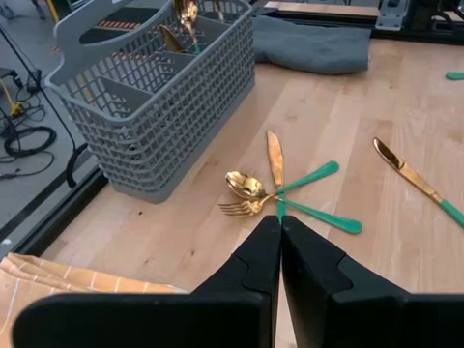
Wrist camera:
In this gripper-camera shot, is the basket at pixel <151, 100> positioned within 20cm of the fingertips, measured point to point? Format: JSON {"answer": false}
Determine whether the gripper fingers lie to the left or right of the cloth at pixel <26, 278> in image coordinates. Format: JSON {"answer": "right"}
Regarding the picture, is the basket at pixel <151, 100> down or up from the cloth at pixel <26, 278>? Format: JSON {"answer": "up"}
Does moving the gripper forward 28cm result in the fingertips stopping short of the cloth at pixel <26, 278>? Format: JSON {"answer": false}
